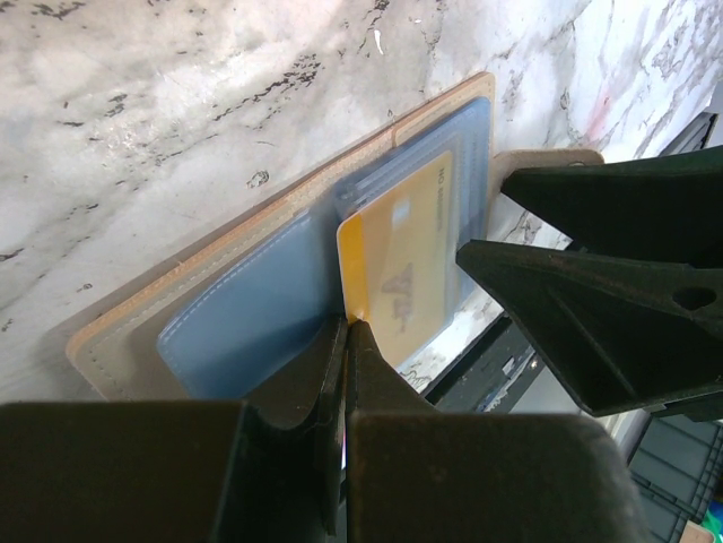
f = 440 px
The camera's distance to the point at (190, 54) comes out to 8.6 cm.
Seen from the camera, the point at (339, 214) lies further off than the point at (75, 286) by about 3.9 cm.
The segment joining the point at (75, 286) and the point at (190, 54) has a length of 5.1 cm.
As the crow flies, the point at (48, 164) to the point at (231, 164) is 3.6 cm.
The point at (62, 352) appears at a camera distance of 9.0 cm.
The 3D distance between the point at (339, 214) and the point at (227, 291) comes to 3.8 cm.
The range from the camera to the point at (48, 164) is 7.6 cm.
The point at (231, 164) sits 10.2 cm from the camera.
